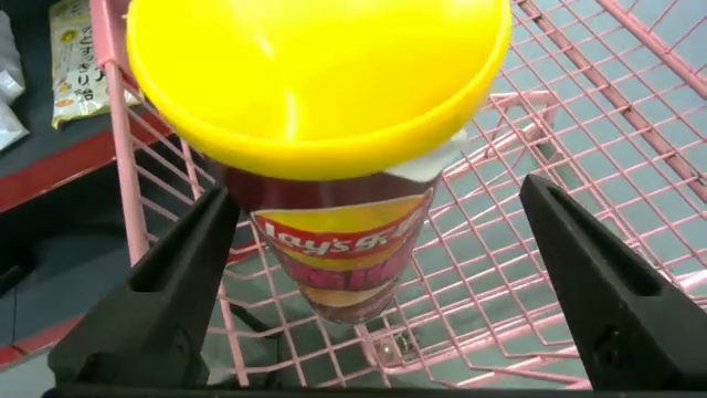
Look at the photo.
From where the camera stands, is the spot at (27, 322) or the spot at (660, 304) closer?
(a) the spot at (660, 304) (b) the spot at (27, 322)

(a) the spot at (660, 304)

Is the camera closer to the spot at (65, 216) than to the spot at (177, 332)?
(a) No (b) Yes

(a) No

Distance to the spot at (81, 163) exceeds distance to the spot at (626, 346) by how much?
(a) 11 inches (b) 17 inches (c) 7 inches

(b) 17 inches

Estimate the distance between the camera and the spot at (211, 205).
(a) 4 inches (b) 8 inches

(a) 4 inches

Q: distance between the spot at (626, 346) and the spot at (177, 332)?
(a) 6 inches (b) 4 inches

(b) 4 inches

